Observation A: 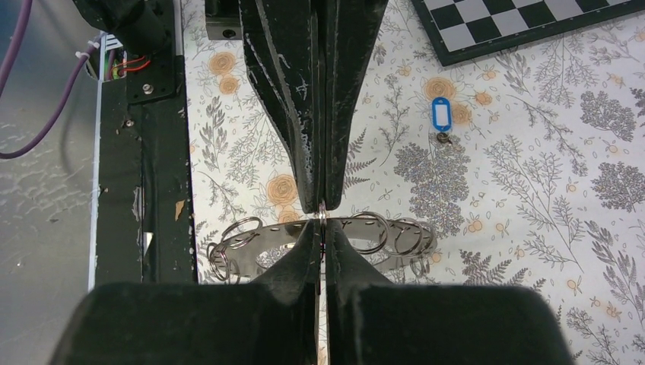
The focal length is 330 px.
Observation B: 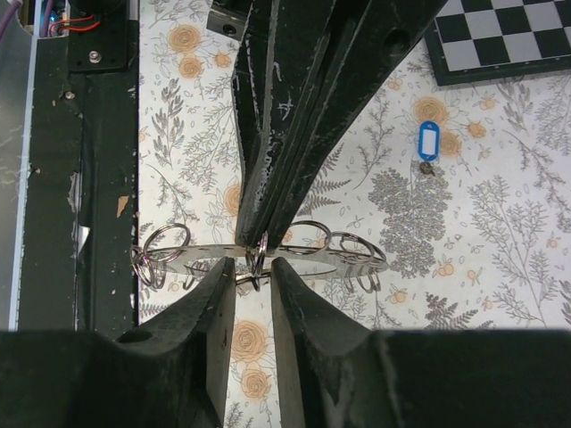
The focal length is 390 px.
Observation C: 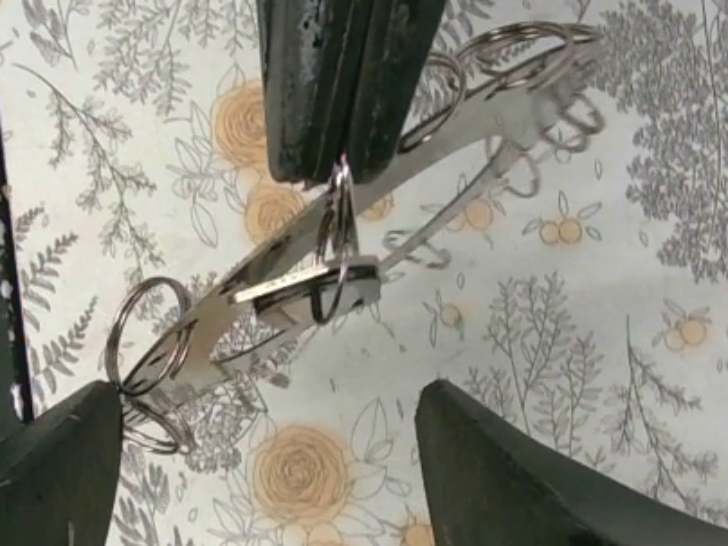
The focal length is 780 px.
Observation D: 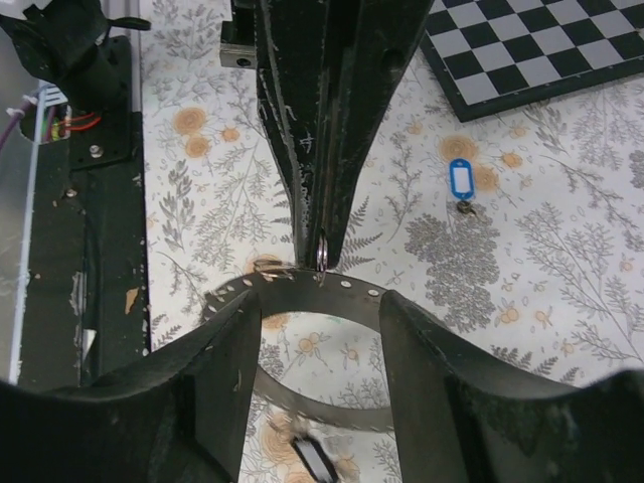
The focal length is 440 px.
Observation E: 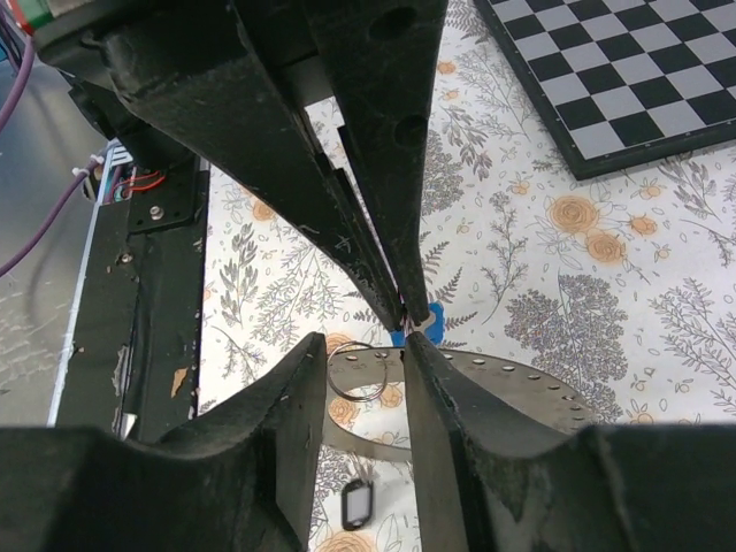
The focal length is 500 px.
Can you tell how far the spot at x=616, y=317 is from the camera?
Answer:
14.8 inches
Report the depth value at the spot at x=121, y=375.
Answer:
16.5 inches
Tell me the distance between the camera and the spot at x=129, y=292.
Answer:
18.2 inches
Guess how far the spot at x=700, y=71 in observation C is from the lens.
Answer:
13.1 inches
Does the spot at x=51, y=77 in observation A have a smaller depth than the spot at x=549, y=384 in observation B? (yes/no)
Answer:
no
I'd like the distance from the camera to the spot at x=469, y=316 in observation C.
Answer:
12.6 inches
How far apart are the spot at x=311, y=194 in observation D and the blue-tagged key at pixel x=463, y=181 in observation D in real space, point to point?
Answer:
12.7 inches
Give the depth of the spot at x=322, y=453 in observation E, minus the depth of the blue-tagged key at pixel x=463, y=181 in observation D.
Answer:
-3.1 inches
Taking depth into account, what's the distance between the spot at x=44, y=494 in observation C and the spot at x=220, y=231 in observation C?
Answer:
9.2 inches
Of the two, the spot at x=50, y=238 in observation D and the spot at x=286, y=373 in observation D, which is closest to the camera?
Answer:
the spot at x=286, y=373 in observation D
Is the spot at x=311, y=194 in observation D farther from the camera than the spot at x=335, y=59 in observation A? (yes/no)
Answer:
yes
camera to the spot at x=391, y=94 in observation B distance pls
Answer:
18.1 inches
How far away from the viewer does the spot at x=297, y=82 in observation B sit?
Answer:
4.6 inches
